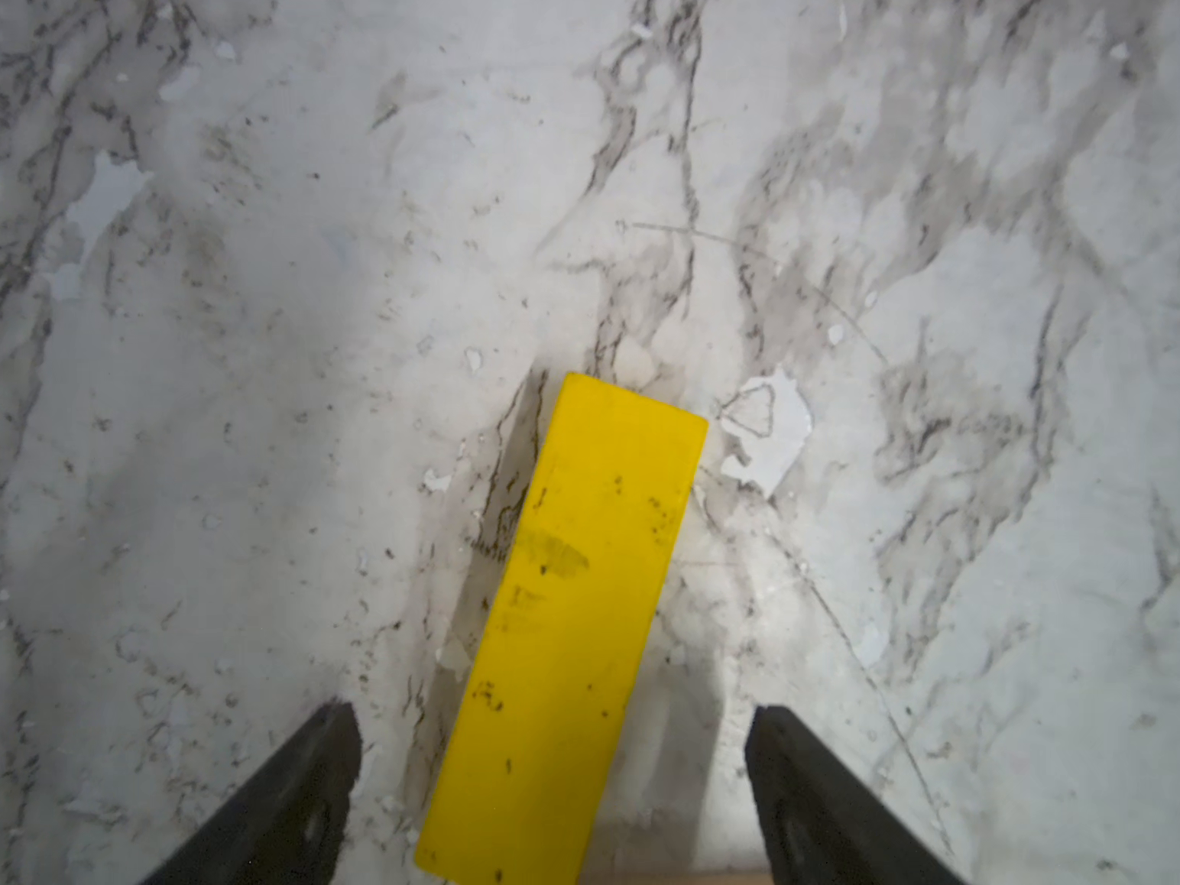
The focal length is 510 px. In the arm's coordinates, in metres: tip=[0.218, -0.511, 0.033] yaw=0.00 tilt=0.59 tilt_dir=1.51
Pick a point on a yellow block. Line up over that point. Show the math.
Yellow block: pixel (523, 775)
Going straight down, the gripper lands at: (548, 726)
Gap right in the picture ≈ -0.005 m
Gap up in the picture ≈ -0.008 m
Picture right, in the arm's axes = (cos(yaw), sin(yaw)) = (cos(0.00), sin(0.00)) = (1.000, 0.000)
Picture up, in the arm's axes = (-sin(yaw), cos(yaw)) = (0.000, 1.000)
Move = gap right * picture right + gap up * picture up = -0.005 * (1.000, 0.000) + (-0.008) * (0.000, 1.000) = (-0.005, -0.008) m
Target = tip + move = (0.218, -0.511) + (-0.005, -0.008) = (0.213, -0.519) m
Distance to move = sqrt((-0.005)^2 + (-0.008)^2) = 0.009 m
Lined up to begin with (within 0.02 m)? 0.009 < 0.02, so yes
